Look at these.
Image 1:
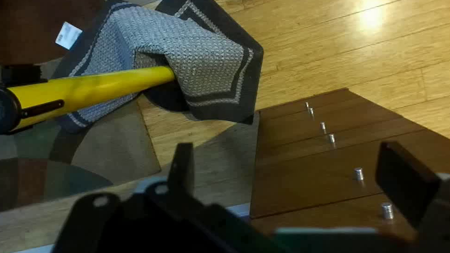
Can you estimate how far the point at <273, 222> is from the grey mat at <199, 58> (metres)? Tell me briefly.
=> It comes to 0.83 m.
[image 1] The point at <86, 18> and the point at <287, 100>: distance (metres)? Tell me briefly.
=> roughly 0.90 m
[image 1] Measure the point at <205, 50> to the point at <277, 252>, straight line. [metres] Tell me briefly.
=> They're about 1.17 m apart.
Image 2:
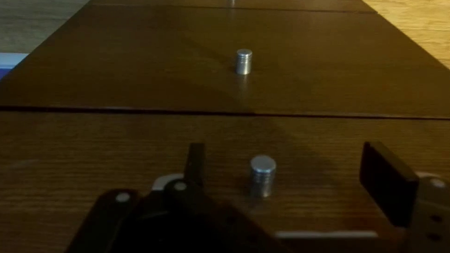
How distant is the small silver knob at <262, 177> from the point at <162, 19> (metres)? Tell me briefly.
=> About 0.26 m apart.
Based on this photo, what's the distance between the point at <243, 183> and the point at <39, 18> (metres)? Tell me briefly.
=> Straight line: 1.22 m.
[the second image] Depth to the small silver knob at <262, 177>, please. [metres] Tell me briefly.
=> That's 0.16 m.
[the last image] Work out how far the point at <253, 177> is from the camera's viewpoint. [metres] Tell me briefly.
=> 0.16 m.
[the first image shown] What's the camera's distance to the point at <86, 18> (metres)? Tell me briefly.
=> Estimated at 1.40 m.
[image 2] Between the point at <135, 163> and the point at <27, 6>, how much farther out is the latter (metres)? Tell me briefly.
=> 0.93 m farther.
